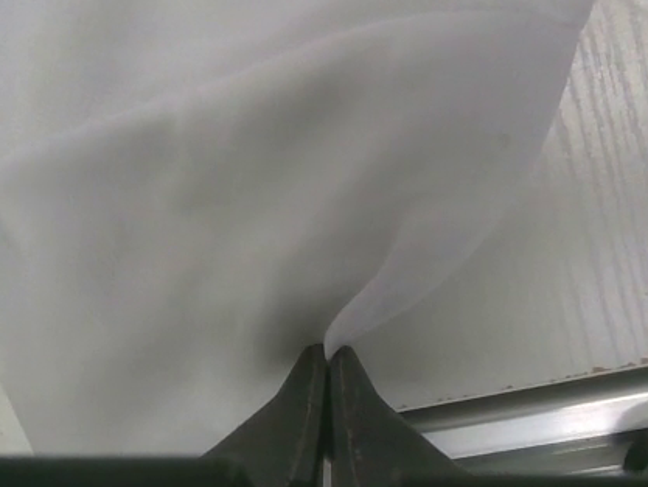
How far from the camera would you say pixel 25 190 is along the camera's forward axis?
6.15 inches

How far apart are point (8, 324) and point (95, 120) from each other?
6.3cm

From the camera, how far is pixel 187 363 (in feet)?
0.512

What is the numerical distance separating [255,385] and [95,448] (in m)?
0.054

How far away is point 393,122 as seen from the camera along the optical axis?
0.135 meters

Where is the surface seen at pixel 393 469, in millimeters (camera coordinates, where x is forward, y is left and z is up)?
(74, -9, -28)

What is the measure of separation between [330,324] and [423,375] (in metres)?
0.026

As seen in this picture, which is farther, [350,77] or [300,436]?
[350,77]

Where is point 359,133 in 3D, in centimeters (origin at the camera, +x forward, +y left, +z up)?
(13.6, -0.8, 2.4)

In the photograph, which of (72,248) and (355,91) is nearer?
(355,91)

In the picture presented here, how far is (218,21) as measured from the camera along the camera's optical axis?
0.141 meters

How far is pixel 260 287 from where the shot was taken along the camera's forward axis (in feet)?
0.483

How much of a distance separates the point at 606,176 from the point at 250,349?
0.091m

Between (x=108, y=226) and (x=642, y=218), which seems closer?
(x=642, y=218)

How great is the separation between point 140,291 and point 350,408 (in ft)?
0.253

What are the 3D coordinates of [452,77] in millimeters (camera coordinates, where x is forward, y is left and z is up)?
(131, -27, 35)

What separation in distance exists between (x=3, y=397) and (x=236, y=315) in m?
0.081

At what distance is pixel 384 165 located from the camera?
13.7 centimetres

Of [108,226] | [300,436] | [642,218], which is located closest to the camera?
[300,436]

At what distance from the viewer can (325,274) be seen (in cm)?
14.3

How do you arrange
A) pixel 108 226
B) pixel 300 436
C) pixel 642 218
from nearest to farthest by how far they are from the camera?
1. pixel 300 436
2. pixel 642 218
3. pixel 108 226

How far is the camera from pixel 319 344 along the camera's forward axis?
0.143 metres

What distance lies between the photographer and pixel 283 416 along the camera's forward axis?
9.5 cm
